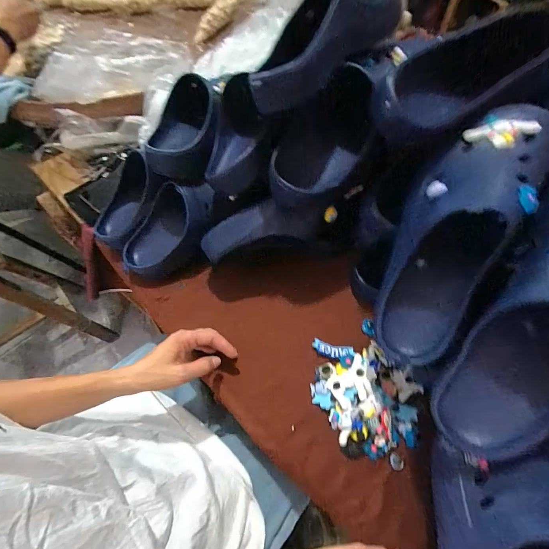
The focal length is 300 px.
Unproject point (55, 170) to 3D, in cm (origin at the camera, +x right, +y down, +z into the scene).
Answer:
(-50.4, -23.7, 70.6)

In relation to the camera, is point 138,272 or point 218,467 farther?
point 138,272

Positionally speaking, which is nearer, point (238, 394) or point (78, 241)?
point (238, 394)

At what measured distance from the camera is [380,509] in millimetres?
358

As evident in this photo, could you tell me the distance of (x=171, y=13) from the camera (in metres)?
1.079

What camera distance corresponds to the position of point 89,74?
60.7 cm

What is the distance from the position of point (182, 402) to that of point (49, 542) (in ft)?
1.031

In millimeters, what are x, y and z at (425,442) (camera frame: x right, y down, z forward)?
(200, 224, 399)

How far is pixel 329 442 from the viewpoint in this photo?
1.306ft

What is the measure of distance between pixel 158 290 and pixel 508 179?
501mm

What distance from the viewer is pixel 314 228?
44.6cm

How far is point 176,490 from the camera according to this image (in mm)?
393

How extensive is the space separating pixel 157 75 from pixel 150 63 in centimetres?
8.4

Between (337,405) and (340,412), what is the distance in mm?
10

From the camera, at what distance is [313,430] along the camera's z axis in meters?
0.406

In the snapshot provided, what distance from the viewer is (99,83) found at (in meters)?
0.614

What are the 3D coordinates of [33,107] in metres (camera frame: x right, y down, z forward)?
(-0.534, -0.369, 0.683)

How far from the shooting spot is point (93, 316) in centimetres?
118.7

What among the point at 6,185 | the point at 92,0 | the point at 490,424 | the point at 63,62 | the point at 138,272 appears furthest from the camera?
the point at 92,0

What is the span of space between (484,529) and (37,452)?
0.435 meters

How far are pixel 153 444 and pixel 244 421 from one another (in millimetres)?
139

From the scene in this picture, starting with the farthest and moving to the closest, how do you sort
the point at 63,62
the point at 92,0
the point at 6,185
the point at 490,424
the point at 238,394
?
the point at 92,0, the point at 6,185, the point at 63,62, the point at 238,394, the point at 490,424

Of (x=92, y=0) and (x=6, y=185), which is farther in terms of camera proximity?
(x=92, y=0)
